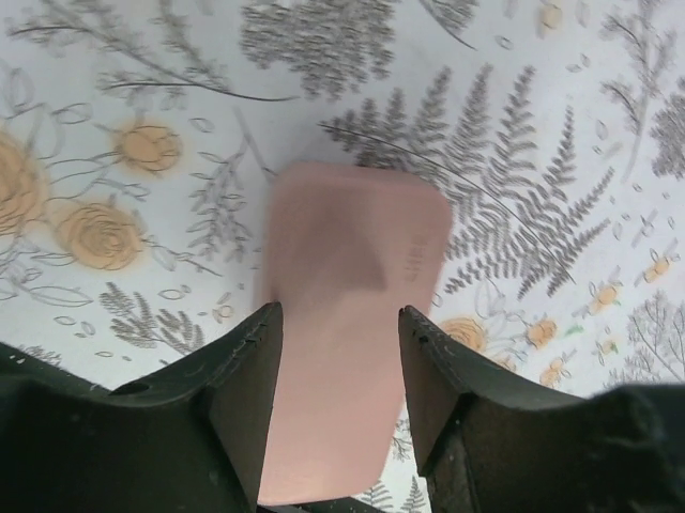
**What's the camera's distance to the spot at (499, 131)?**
About 17.8 cm from the camera.

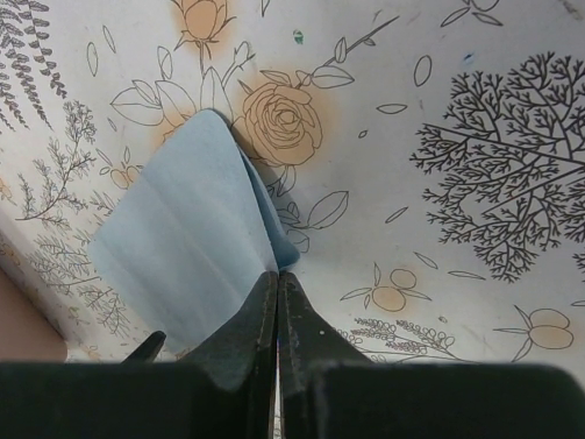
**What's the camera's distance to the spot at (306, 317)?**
About 10.1 cm from the camera.

